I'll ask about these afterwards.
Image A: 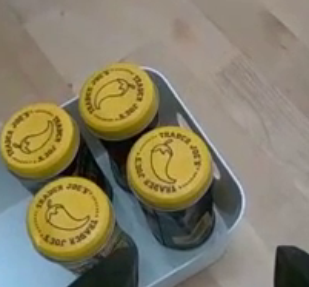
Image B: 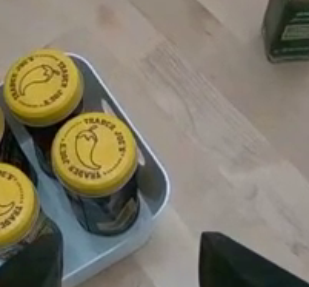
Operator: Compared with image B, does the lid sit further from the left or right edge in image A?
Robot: left
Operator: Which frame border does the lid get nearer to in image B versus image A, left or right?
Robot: left
